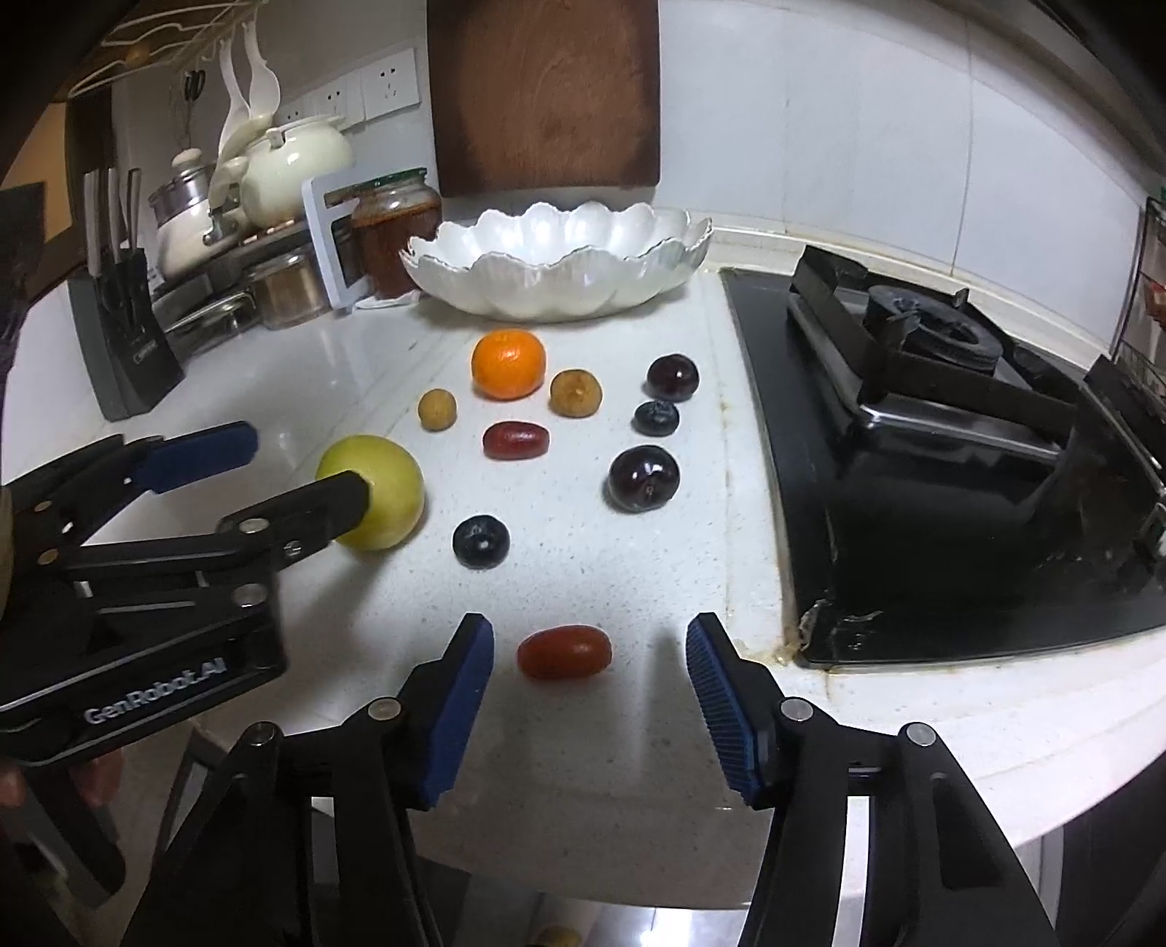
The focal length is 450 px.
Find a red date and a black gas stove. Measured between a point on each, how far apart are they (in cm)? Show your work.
Red date: at (516, 439), depth ≈ 21.0 cm
Black gas stove: at (948, 438), depth ≈ 20.9 cm
Gap across the image ≈ 25.4 cm
Depth gap = 21.0 - 20.9 = 0.1 cm
Straight-line distance = √(gap across the image² + depth gap²) = √(25.4² + 0.1²) = 25.4 cm
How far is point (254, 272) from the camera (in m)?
0.368
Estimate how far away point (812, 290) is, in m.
0.290
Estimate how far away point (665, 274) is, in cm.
30.3
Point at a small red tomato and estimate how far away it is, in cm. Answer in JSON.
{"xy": [565, 650], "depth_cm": 13.1}
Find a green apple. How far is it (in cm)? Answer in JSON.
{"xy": [380, 492], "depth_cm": 15.7}
